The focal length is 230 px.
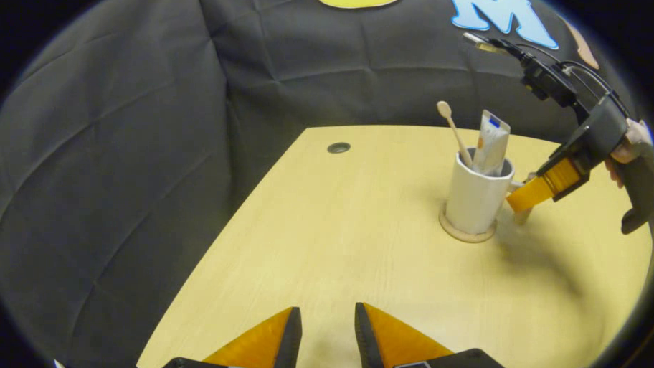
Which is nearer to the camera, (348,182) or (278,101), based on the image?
(348,182)

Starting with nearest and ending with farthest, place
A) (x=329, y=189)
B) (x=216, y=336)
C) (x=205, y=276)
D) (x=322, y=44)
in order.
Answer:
(x=216, y=336) → (x=205, y=276) → (x=329, y=189) → (x=322, y=44)

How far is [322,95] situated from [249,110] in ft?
0.998

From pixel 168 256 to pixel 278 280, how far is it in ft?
1.646

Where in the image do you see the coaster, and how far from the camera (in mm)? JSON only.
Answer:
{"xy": [465, 235], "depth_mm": 287}

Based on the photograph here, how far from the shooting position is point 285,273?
0.979ft

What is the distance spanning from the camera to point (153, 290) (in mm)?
464

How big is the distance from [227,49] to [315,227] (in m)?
0.838

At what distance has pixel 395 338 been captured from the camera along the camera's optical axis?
0.090m

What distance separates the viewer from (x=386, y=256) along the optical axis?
0.295m

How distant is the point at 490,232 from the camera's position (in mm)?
277

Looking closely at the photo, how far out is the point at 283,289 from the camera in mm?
274

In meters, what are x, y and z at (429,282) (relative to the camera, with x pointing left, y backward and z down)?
(-0.132, -0.243, 0.137)

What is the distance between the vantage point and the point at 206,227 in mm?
715

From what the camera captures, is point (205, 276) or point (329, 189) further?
point (329, 189)

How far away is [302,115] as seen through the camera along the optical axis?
0.825m

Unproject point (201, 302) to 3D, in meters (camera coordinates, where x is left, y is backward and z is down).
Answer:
(0.188, -0.263, 0.196)

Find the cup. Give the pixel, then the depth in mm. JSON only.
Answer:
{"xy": [476, 193], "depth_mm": 246}

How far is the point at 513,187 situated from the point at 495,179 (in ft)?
0.184
